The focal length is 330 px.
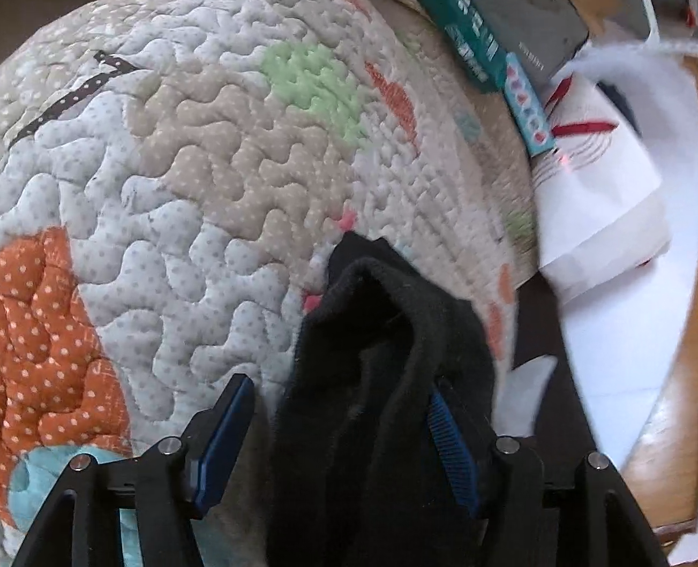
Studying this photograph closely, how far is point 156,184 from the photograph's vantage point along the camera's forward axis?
0.330ft

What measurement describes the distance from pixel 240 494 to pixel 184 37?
20.9 cm

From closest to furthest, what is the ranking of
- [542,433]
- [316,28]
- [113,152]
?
[113,152]
[316,28]
[542,433]

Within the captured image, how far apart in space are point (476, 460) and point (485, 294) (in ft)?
1.205

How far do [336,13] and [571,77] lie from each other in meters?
0.595

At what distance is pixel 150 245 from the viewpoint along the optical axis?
98 millimetres

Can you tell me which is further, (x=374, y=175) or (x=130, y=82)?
(x=374, y=175)

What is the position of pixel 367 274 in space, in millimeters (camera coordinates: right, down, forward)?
(7, -3, 122)

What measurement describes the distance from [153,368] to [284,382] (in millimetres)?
59

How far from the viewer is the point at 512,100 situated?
19.60 inches

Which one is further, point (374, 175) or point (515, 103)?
point (515, 103)

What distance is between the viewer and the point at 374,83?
0.792 feet

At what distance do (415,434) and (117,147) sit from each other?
149mm

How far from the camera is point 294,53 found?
16.8 cm

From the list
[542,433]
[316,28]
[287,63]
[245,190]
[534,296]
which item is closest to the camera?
[245,190]

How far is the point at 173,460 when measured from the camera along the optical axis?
64 mm

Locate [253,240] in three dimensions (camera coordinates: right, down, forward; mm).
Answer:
(-39, -18, 132)

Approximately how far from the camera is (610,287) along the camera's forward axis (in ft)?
2.082

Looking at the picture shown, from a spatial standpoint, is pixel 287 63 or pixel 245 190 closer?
pixel 245 190

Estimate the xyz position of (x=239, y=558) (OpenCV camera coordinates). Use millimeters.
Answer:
(-46, 116, 97)

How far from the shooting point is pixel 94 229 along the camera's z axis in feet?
0.271

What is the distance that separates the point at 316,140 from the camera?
17.2cm

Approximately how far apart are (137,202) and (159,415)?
7.4 cm
